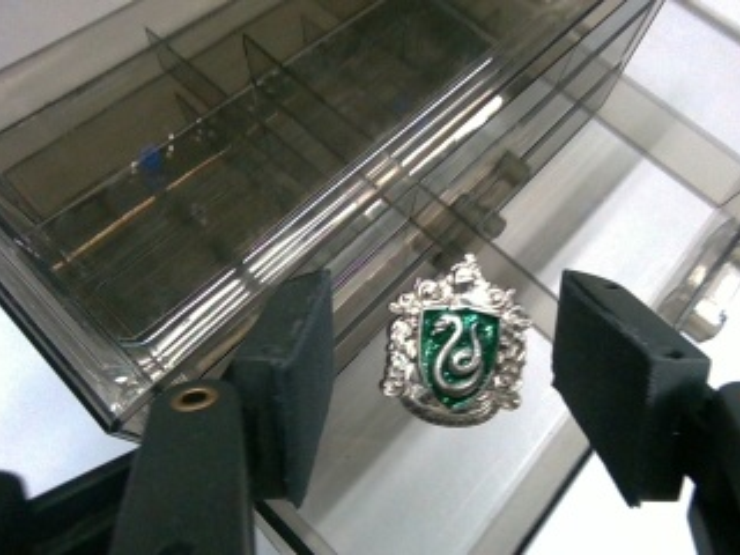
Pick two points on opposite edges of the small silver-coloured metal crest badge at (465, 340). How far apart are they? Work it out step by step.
Physical span ~ 2.7 cm
Opposite edges: (389, 333), (522, 346)
Span in the image = sqrt((522 - 389)**2 + (346 - 333)**2) = 134 px
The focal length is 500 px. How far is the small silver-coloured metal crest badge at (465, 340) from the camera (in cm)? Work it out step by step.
Depth = focal length * physical span / span in the image = 500 * 2.7 / 134 = 10.1 cm
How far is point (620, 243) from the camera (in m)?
0.231
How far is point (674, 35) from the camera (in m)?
0.289
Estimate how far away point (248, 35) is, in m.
0.221
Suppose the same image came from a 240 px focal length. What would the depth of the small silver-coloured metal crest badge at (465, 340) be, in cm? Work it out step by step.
Depth = focal length * physical span / span in the image = 240 * 2.7 / 134 = 4.8 cm
